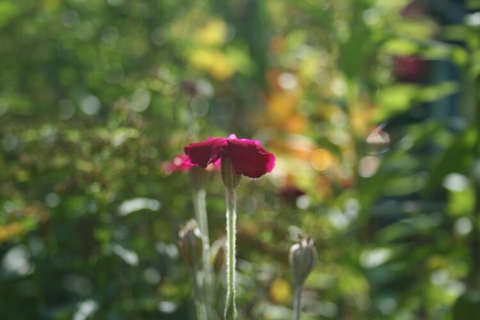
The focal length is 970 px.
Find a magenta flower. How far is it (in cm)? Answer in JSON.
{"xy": [236, 153], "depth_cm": 32.9}
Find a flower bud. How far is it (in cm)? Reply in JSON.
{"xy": [191, 243], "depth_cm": 35.4}
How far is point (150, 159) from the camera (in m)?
0.43
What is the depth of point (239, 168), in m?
0.33
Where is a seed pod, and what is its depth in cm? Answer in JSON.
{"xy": [303, 258], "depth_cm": 35.1}
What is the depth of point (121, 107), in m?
0.42
